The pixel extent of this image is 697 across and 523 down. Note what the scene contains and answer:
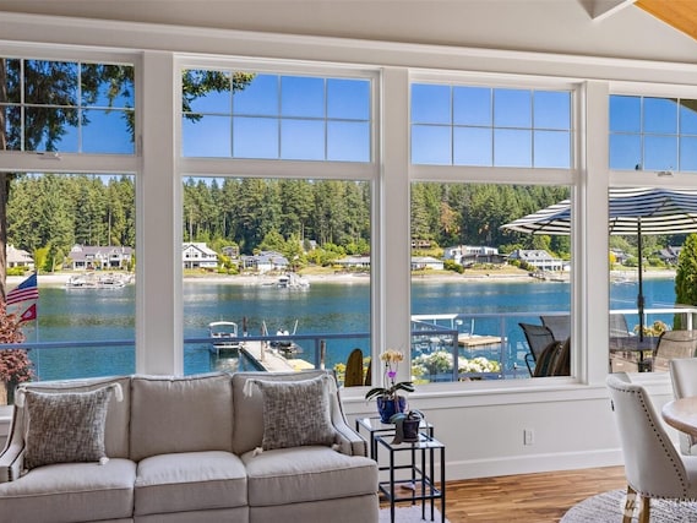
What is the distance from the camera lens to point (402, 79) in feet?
15.8

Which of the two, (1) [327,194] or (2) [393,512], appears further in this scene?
(1) [327,194]

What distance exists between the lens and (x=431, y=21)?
487 centimetres

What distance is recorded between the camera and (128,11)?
435 centimetres

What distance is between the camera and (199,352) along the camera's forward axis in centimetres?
461

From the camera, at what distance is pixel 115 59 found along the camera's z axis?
4.42 m

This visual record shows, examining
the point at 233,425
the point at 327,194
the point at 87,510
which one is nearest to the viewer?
the point at 87,510

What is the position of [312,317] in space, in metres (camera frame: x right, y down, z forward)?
(-0.24, 0.38, 4.81)

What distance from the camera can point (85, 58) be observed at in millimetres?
4385

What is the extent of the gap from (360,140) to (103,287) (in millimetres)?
1926

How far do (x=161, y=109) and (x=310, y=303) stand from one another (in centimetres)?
157

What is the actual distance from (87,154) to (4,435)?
1.72m

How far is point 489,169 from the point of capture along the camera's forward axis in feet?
16.7

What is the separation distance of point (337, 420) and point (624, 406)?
1.59m

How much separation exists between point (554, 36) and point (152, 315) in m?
3.37

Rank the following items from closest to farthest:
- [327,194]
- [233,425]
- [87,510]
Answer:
1. [87,510]
2. [233,425]
3. [327,194]

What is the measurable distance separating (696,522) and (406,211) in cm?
252

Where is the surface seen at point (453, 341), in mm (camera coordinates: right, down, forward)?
(743, 561, 5063)

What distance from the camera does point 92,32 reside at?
169 inches

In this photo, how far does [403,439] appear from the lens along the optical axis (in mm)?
4039

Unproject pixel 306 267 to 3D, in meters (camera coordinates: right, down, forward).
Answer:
(-0.28, 0.04, 4.80)

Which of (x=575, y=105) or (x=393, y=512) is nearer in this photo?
(x=393, y=512)

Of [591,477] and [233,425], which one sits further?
[591,477]
